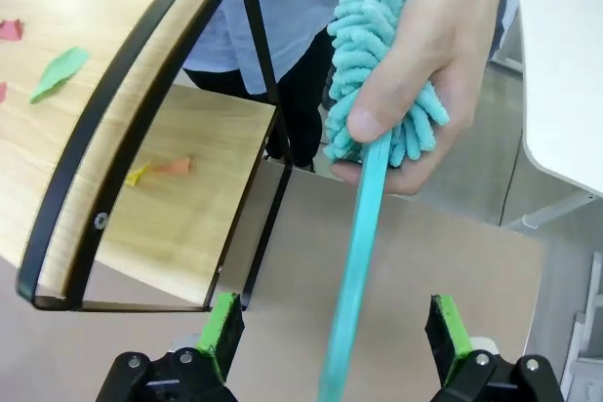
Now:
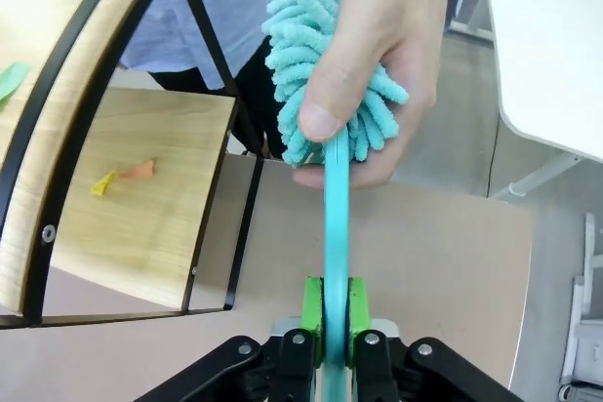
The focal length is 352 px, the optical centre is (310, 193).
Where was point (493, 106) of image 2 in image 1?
[515, 138]
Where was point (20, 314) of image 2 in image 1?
[62, 297]
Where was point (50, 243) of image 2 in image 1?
[100, 230]
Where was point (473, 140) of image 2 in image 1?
[492, 168]
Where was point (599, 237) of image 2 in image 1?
out of view
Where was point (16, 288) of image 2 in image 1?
[61, 271]
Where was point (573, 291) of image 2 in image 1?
[573, 327]
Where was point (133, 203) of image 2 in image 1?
[165, 197]
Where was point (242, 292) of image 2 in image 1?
[257, 295]
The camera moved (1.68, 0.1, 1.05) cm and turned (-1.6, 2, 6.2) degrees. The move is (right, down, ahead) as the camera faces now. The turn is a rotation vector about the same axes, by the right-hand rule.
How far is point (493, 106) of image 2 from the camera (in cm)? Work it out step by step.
Match in image 1: (515, 138)
Lens distortion: too large to triangulate
Depth by eye ≈ 141.1 cm
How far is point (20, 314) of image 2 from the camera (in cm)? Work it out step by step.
Match in image 1: (62, 297)
Lens distortion: too large to triangulate
Depth by eye ≈ 9.6 cm
